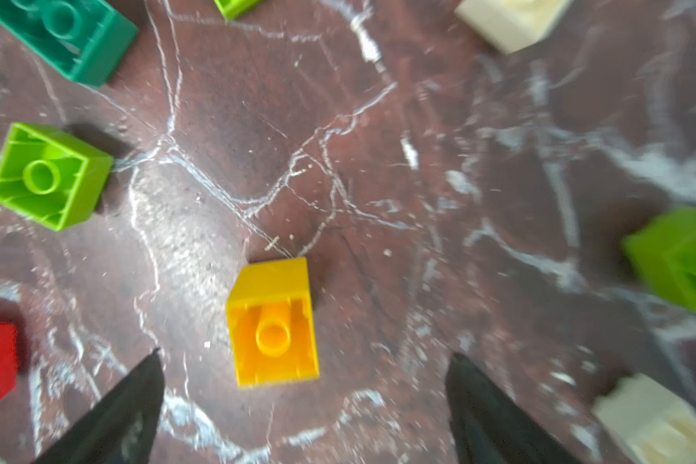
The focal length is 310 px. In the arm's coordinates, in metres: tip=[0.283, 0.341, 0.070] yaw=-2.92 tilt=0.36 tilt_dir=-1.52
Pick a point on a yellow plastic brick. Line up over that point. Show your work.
Yellow plastic brick: pixel (268, 303)
Spot straight below the gripper: (300, 323)
Error right in the image ≈ -0.012 m
Error up in the image ≈ 0.007 m
Image right, in the arm's axes = (cos(yaw), sin(yaw)) = (cos(-2.92), sin(-2.92)) = (-0.976, -0.220)
Image up, in the arm's axes = (-sin(yaw), cos(yaw)) = (0.220, -0.976)
Move = error right × image right + error up × image up = -0.012 × (-0.976, -0.220) + 0.007 × (0.220, -0.976) = (0.013, -0.004) m
Target = tip + move = (0.283, 0.341) + (0.013, -0.004) = (0.296, 0.337) m
Distance to move = √(0.013² + (-0.004)²) = 0.014 m
Lined up before the move (within 0.02 m)? 0.014 < 0.02, so yes
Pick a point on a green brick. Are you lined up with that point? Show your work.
Green brick: pixel (51, 173)
Spot straight below the gripper: (300, 323)
Error right in the image ≈ -0.106 m
Error up in the image ≈ 0.053 m
Image right, in the arm's axes = (cos(yaw), sin(yaw)) = (cos(-2.92), sin(-2.92)) = (-0.976, -0.220)
Image up, in the arm's axes = (-sin(yaw), cos(yaw)) = (0.220, -0.976)
Move = error right × image right + error up × image up = -0.106 × (-0.976, -0.220) + 0.053 × (0.220, -0.976) = (0.115, -0.028) m
Target = tip + move = (0.283, 0.341) + (0.115, -0.028) = (0.398, 0.313) m
Distance to move = √(0.115² + (-0.028)²) = 0.118 m
Lined up (within 0.02 m)? 0.118 ≥ 0.02, so no
